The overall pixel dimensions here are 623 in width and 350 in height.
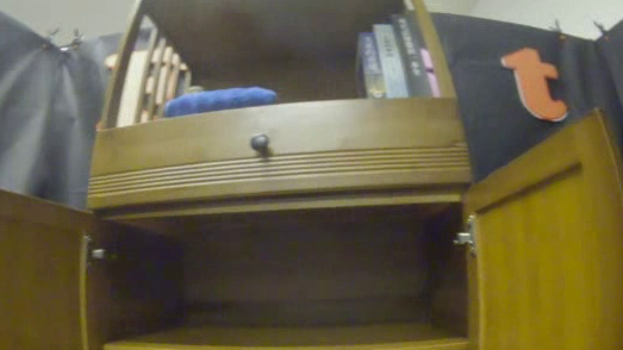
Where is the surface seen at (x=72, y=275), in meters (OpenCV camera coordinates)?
(-0.325, 0.140, 0.427)

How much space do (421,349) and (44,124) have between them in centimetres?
108.7

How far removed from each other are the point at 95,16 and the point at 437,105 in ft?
7.297

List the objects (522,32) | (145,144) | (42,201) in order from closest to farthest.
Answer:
(42,201) < (145,144) < (522,32)

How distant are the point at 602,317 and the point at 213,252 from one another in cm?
76.9

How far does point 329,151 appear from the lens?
51.5cm

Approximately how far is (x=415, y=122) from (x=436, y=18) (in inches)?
33.12

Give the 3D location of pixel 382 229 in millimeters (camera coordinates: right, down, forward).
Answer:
(163, 136, 845)

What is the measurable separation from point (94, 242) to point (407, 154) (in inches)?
18.48

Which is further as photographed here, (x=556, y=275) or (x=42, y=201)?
(x=42, y=201)

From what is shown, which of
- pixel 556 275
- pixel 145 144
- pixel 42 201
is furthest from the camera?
pixel 145 144

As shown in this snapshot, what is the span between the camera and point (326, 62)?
3.383ft

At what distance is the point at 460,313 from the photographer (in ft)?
1.635

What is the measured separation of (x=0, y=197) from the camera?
330 mm

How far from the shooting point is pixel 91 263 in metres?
0.464

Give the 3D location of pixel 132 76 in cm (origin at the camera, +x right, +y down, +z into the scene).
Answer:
(-38.8, -26.3, 76.3)

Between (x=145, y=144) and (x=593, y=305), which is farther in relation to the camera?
(x=145, y=144)

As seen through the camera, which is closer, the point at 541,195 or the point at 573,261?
the point at 573,261

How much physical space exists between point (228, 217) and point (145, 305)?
10.50 inches

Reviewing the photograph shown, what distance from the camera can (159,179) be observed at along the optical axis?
51.6 centimetres

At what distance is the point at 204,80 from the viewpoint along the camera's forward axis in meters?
1.045

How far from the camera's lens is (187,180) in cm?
51.2

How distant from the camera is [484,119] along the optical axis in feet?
3.198
